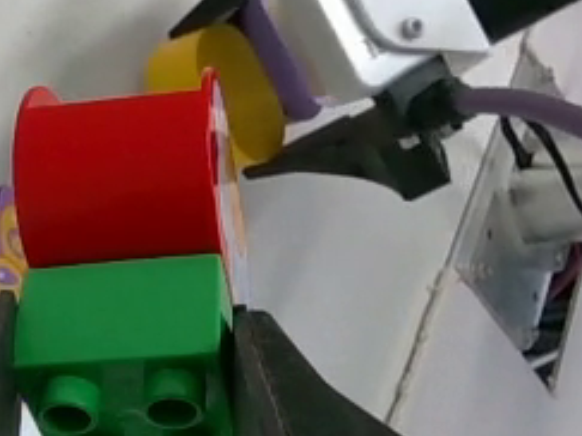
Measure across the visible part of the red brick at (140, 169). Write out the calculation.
Real size ≈ 3.4 cm
Edge pixels: (12, 172), (223, 168)
Size in pixels = √((223 - 12)² + (172 - 168)²) = 211 px
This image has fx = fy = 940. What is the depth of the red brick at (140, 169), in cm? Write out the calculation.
Distance = focal length × real size / size in pixels = 940 × 3.4 / 211 = 15.1 cm
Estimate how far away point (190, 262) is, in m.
0.145
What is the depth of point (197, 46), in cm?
37.9
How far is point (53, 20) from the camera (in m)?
0.393
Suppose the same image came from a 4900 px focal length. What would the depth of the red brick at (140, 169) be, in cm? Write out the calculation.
Distance = focal length × real size / size in pixels = 4900 × 3.4 / 211 = 79.0 cm
